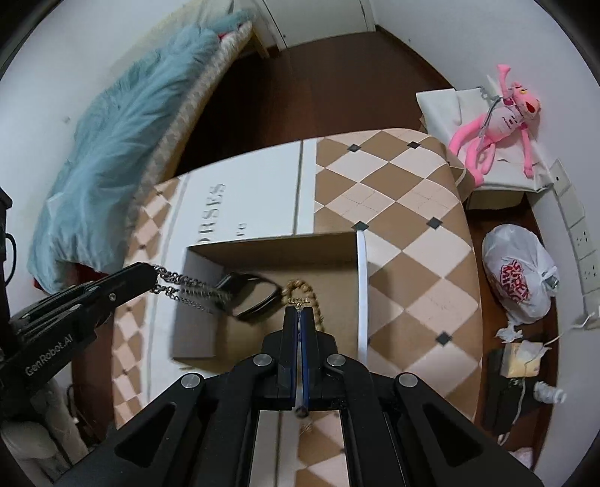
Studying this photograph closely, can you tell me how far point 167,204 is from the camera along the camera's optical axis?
0.38 metres

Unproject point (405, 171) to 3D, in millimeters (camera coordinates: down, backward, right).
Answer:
(-102, -248, 132)

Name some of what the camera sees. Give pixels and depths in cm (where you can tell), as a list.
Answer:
- black band (259, 296)
- desk (409, 240): 22.2 cm
- small gold clasp (299, 301)
- chain (195, 292)
- box (362, 285): 15.4 cm

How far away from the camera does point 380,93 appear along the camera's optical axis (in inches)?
36.54

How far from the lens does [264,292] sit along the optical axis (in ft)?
0.83

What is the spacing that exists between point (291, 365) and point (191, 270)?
0.611 feet

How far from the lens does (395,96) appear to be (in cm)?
89.2

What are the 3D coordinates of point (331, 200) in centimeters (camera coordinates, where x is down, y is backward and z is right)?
(-6.4, -26.8, 4.0)

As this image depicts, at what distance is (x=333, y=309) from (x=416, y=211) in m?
0.14

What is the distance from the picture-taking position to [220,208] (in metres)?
0.33

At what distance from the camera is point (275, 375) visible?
7.6 cm

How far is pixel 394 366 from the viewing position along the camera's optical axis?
18.6 cm

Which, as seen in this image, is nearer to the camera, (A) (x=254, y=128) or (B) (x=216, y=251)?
(B) (x=216, y=251)

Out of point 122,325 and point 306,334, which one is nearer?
point 306,334

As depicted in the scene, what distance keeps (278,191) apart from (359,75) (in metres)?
1.29

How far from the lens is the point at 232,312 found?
0.26 meters

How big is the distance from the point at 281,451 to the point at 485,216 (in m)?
0.81

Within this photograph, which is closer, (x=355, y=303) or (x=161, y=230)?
(x=355, y=303)
